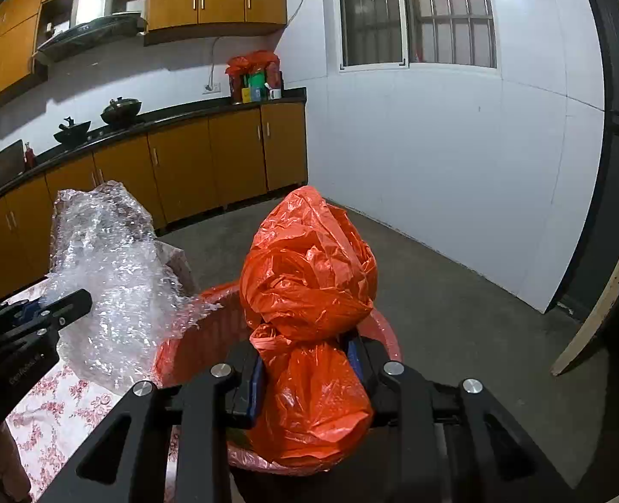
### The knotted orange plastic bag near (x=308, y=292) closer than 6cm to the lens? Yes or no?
No.

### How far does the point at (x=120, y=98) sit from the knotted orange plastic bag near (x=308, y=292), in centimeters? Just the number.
198.4

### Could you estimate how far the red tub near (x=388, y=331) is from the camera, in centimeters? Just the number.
30.6

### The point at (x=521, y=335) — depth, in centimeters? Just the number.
78.8

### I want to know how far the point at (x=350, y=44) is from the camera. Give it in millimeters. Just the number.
1439

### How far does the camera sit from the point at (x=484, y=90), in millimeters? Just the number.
795

